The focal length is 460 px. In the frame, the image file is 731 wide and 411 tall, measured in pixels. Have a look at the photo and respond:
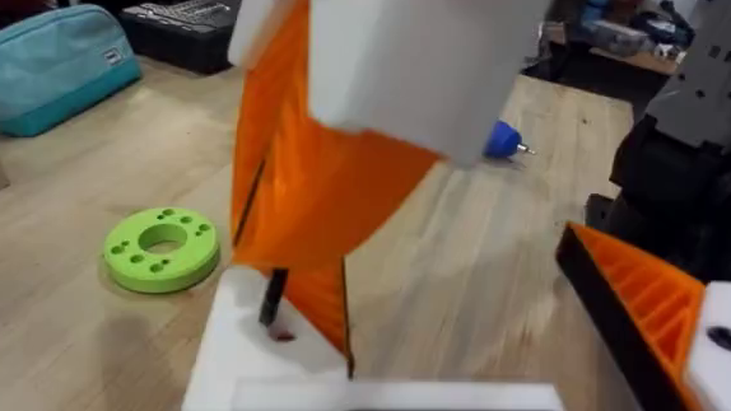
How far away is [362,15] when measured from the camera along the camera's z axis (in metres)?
0.082

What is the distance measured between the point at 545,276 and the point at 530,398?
1.226 ft

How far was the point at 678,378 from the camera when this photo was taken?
0.303 feet

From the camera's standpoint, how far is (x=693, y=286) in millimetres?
109

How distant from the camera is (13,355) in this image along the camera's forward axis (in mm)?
292

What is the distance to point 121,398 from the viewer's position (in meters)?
0.281

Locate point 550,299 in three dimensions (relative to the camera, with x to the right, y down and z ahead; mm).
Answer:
(164, 84, 416)

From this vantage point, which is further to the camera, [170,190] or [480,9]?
[170,190]

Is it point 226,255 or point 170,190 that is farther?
point 170,190

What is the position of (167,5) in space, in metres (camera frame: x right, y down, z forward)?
(-0.320, -0.323, 0.745)

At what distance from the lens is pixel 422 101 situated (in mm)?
89

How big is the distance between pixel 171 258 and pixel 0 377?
12.8 centimetres

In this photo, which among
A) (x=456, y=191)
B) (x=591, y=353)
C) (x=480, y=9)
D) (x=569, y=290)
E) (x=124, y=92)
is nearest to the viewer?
(x=480, y=9)

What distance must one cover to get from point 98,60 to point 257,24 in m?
0.540

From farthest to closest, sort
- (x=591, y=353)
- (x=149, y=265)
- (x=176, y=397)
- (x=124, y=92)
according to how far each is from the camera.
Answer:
1. (x=124, y=92)
2. (x=591, y=353)
3. (x=149, y=265)
4. (x=176, y=397)

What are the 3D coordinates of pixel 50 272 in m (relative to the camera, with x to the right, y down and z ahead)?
(-0.247, 0.053, 0.351)

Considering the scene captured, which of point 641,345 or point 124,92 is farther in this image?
point 124,92

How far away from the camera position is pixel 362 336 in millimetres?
350

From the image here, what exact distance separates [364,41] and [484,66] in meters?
0.025

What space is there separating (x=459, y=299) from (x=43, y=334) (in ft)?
1.034

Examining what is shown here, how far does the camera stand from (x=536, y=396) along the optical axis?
0.094m

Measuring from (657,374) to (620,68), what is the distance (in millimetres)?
2199

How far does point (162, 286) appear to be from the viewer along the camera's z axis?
0.344 m
